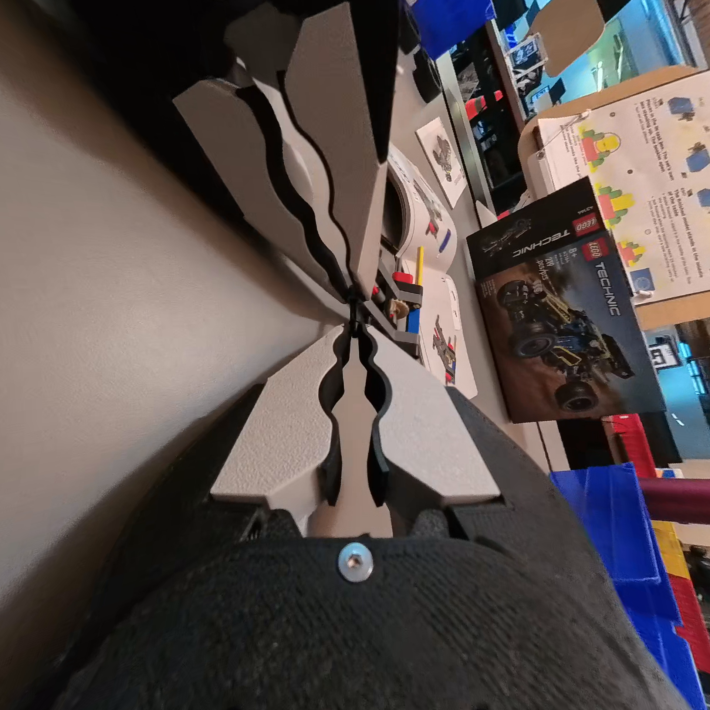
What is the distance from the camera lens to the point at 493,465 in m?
0.070

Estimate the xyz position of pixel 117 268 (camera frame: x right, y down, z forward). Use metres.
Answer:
(-0.079, -0.029, 0.099)

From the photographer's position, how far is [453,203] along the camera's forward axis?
412mm

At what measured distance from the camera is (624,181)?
407mm

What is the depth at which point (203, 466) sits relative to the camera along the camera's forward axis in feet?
0.228

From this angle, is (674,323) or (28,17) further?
(674,323)

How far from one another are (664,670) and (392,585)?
0.556 meters

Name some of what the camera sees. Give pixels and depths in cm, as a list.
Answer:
- small leaflet (441, 157): 41.8 cm
- lego box (568, 307): 33.5 cm
- open booklet (441, 292): 29.4 cm

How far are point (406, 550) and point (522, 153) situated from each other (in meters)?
0.572

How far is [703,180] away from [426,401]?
0.578 m

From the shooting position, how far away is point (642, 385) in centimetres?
29.9

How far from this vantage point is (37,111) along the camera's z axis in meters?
0.092

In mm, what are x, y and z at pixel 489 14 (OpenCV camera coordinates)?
(208, -527, 461)

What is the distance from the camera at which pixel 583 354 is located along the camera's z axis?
0.327m

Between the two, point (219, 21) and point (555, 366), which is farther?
point (555, 366)

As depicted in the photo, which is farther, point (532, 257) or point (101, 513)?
point (532, 257)

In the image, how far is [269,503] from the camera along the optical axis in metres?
0.063

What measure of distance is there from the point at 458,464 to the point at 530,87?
2578 millimetres
